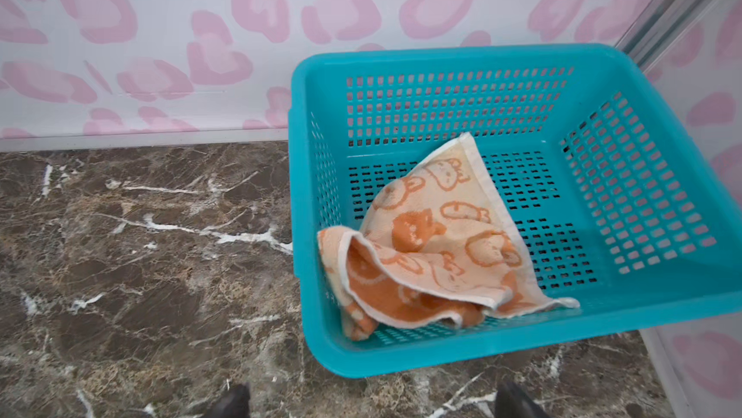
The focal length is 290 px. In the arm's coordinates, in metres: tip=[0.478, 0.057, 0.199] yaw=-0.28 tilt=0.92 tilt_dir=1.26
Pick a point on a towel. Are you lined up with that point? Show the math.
Towel: pixel (406, 274)
Going straight down, the gripper lands at: (359, 389)
Offset right in the image ≈ 0.030 m
Offset up in the image ≈ 0.066 m
Image right, in the arm's axes = (cos(yaw), sin(yaw)) = (cos(-0.28), sin(-0.28)) = (0.961, -0.276)
Image up, in the arm's axes = (-sin(yaw), cos(yaw)) = (0.276, 0.961)
Move = offset right * image right + offset up * image up = 0.030 * (0.961, -0.276) + 0.066 * (0.276, 0.961) = (0.047, 0.055) m
Target = tip + move = (0.478, 0.057) + (0.047, 0.055) = (0.525, 0.112) m
Length of the move = sqrt(0.047^2 + 0.055^2) = 0.072 m
Lined up (within 0.02 m)? 0.072 >= 0.02, so no
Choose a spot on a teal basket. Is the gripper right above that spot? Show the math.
Teal basket: pixel (642, 242)
Going straight down, the gripper lands at: (359, 389)
Offset right in the image ≈ 0.279 m
Offset up in the image ≈ 0.120 m
Image right, in the arm's axes = (cos(yaw), sin(yaw)) = (cos(-0.28), sin(-0.28)) = (0.961, -0.276)
Image up, in the arm's axes = (-sin(yaw), cos(yaw)) = (0.276, 0.961)
Move = offset right * image right + offset up * image up = 0.279 * (0.961, -0.276) + 0.120 * (0.276, 0.961) = (0.301, 0.038) m
Target = tip + move = (0.478, 0.057) + (0.301, 0.038) = (0.779, 0.095) m
Length of the move = sqrt(0.301^2 + 0.038^2) = 0.303 m
Lined up (within 0.02 m)? 0.303 >= 0.02, so no
